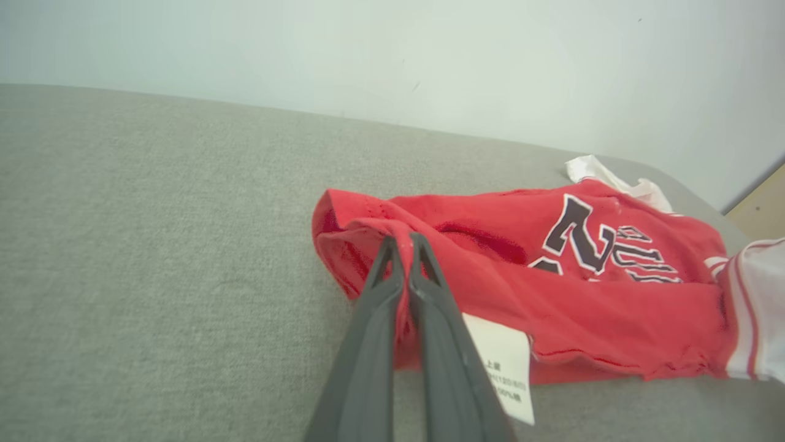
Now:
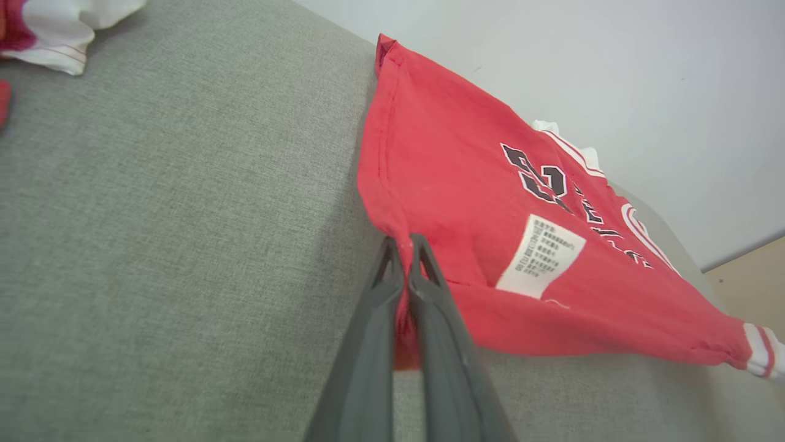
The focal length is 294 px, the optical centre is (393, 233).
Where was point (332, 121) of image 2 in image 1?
[194, 251]
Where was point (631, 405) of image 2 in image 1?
out of view
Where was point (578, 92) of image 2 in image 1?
[530, 71]
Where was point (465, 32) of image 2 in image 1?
[386, 54]
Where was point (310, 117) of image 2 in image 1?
[162, 260]
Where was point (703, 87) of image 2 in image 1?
[665, 20]
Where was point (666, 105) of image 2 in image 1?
[633, 52]
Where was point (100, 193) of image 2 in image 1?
out of view
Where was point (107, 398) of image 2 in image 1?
out of view
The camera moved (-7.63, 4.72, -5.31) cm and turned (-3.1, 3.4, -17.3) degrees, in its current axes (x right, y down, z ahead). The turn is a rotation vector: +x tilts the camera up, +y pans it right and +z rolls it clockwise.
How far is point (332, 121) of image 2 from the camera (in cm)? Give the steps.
Match in image 1: (194, 251)
Lens distortion: small
With the camera's turn undone = (194, 251) rotated by (3.1, -3.4, 17.3) degrees = (173, 170)
Disparity in x = 173 - 332 = -159 px
Pixels from centre = 173 - 393 = -220 px
Depth = (focal length * move right - pixels from centre * move ahead) / disparity = (294 * (-7.63) - (-220) * (-5.31)) / (-159) = (-2243.22 - 1168.2) / (-159) = -3411.42 / (-159) = 21.5 cm
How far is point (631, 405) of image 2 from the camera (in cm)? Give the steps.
Match in image 1: out of view, so can't triangulate
Estimated depth: about 21.4 cm
